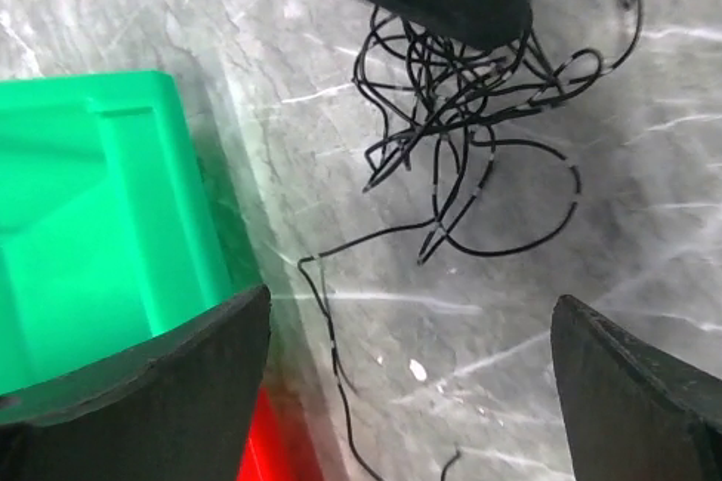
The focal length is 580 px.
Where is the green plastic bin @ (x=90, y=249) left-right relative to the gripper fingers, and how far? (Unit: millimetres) I'd say 157 mm left.
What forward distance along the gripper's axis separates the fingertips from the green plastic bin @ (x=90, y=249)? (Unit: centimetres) 8.5 cm.
